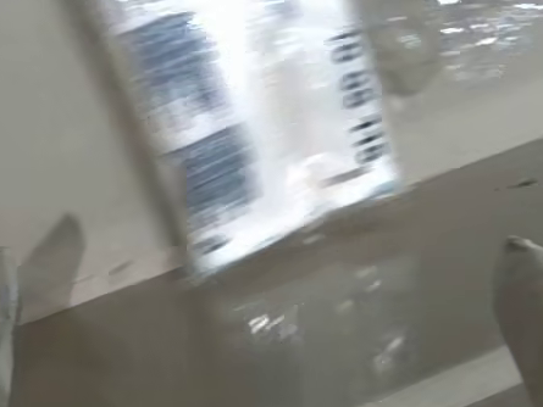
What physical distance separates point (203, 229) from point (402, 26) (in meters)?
0.129

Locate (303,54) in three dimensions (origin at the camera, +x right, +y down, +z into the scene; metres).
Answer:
(0.012, -0.061, 0.342)

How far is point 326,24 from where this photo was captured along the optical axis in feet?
1.136

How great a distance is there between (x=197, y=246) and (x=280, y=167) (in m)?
0.050

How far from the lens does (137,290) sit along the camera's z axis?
1.171ft

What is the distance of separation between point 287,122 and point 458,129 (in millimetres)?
105

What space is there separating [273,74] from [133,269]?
0.109 m

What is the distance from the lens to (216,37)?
323 mm

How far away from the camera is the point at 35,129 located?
1.103 ft

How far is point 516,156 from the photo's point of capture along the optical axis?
41.1 cm

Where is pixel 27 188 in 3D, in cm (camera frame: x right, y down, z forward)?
(-10.7, -0.6, 34.0)

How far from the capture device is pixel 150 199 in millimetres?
363

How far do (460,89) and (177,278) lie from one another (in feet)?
0.541

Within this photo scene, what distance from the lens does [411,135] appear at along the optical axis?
39.8cm

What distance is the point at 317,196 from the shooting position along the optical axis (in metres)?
0.359

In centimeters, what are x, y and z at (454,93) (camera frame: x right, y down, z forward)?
(8.6, -5.1, 40.2)

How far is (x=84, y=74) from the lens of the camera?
0.339 metres
